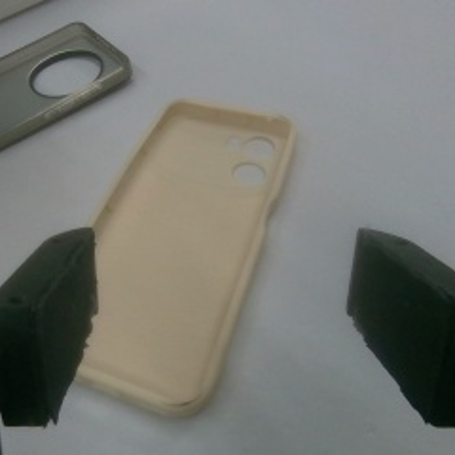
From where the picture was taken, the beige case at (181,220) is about 21 cm away.
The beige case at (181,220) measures 8 cm across.
